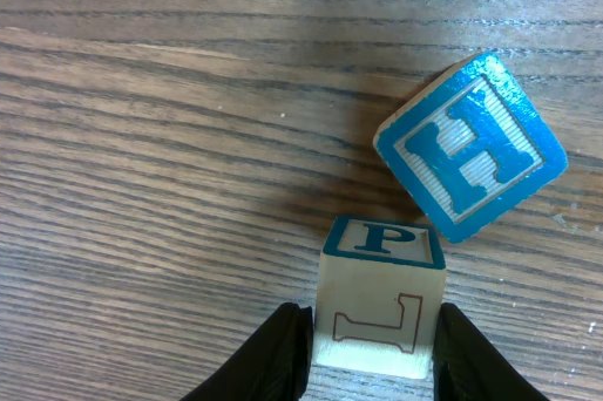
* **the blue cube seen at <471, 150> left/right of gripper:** Right
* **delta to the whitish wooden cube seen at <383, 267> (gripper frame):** Right by 0.6 centimetres, up by 1.8 centimetres, back by 0.0 centimetres
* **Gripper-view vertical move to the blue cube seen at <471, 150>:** Up
